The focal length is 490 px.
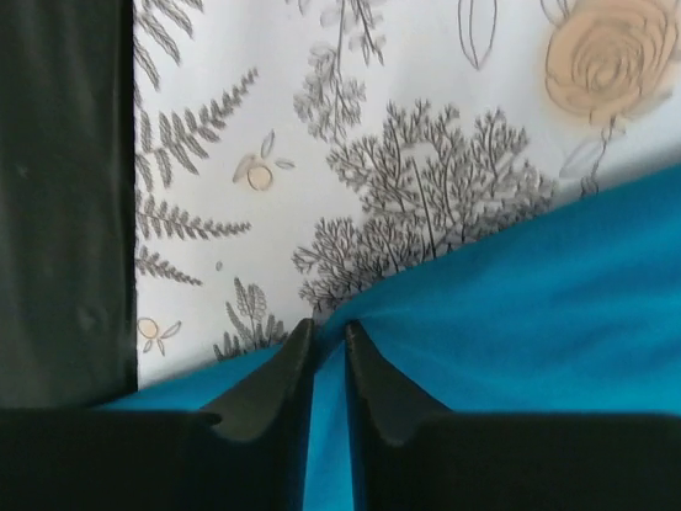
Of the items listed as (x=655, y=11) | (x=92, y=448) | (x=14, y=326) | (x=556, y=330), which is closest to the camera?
(x=92, y=448)

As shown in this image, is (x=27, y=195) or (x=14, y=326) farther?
(x=14, y=326)

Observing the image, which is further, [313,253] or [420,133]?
[313,253]

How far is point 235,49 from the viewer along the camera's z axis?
0.12 metres

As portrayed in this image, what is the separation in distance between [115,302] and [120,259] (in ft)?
0.06

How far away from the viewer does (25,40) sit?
0.437 feet

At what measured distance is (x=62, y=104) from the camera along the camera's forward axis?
0.14 meters

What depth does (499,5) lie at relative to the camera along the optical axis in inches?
4.27

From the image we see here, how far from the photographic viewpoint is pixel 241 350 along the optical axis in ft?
0.54

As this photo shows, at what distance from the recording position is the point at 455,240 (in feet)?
0.44

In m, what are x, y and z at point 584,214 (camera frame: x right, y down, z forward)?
(0.060, -0.010, 0.120)

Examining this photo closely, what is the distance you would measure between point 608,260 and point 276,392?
0.09 meters

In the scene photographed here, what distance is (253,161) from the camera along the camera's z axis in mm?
136

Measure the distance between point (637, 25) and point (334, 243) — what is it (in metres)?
0.09

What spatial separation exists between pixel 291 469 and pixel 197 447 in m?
0.05

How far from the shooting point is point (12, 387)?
19.9 cm

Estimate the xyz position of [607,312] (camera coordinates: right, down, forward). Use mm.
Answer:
(71, 15, 128)

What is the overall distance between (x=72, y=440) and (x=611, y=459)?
3.6 cm

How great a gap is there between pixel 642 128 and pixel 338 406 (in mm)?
116

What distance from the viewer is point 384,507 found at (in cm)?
5.6

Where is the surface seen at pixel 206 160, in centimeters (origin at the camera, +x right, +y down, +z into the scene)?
(-3.8, -2.7, 13.8)

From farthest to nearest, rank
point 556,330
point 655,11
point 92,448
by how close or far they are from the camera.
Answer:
point 556,330 > point 655,11 > point 92,448

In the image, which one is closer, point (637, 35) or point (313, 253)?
point (637, 35)
